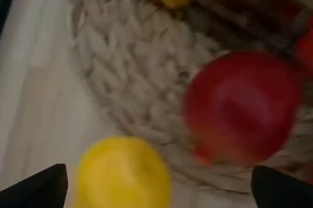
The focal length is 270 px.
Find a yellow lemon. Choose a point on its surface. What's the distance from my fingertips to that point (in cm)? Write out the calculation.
Where the fingertips would meet: pixel (165, 179), depth ≈ 11.0 cm
Yellow lemon: pixel (121, 187), depth ≈ 17.5 cm
Forward = object depth − fingertip depth = 17.5 − 11.0 = 6.5 cm
Right of the fingertips ≈ -2.2 cm
Down from the fingertips ≈ 1.7 cm
Total distance = √(forward² + right² + down²) = √(6.5² + (-2.2)² + 1.7²) = 7.1 cm
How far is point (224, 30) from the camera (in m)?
0.248
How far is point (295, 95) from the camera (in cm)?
16.6
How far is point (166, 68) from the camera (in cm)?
24.9
